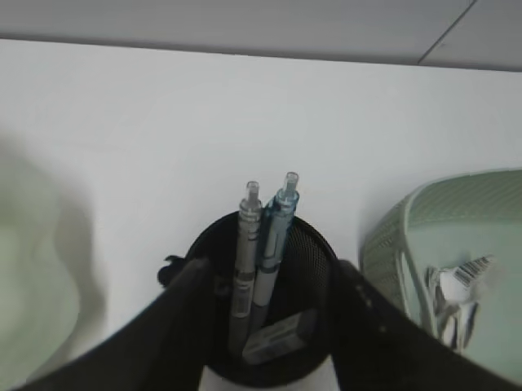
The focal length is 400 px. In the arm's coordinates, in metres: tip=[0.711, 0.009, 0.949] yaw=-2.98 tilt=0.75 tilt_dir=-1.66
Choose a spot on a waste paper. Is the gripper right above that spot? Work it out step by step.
Waste paper: pixel (457, 281)
Going straight down, the gripper lands at: (222, 311)
Offset right in the image ≈ 0.191 m
Offset up in the image ≈ 0.028 m
Image right, in the arm's axes = (cos(yaw), sin(yaw)) = (cos(-2.98), sin(-2.98)) = (-0.987, -0.161)
Image up, in the arm's axes = (-sin(yaw), cos(yaw)) = (0.161, -0.987)
Move = offset right · image right + offset up · image up = 0.191 · (-0.987, -0.161) + 0.028 · (0.161, -0.987) = (-0.184, -0.058) m
New position = tip + move = (0.711, 0.009) + (-0.184, -0.058) = (0.527, -0.049) m
Distance to move = √((-0.184)² + (-0.058)²) = 0.193 m
Lined up (within 0.02 m)? 0.193 ≥ 0.02, so no
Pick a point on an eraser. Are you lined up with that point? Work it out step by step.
Eraser: pixel (281, 336)
Going straight down, the gripper lands at: (222, 311)
Offset right in the image ≈ 0.028 m
Offset up in the image ≈ -0.013 m
Image right, in the arm's axes = (cos(yaw), sin(yaw)) = (cos(-2.98), sin(-2.98)) = (-0.987, -0.161)
Image up, in the arm's axes = (-sin(yaw), cos(yaw)) = (0.161, -0.987)
Move = offset right · image right + offset up · image up = 0.028 · (-0.987, -0.161) + (-0.013) · (0.161, -0.987) = (-0.030, 0.008) m
New position = tip + move = (0.711, 0.009) + (-0.030, 0.008) = (0.681, 0.017) m
Distance to move = √((-0.030)² + 0.008²) = 0.031 m
Lined up (within 0.02 m)? 0.031 ≥ 0.02, so no
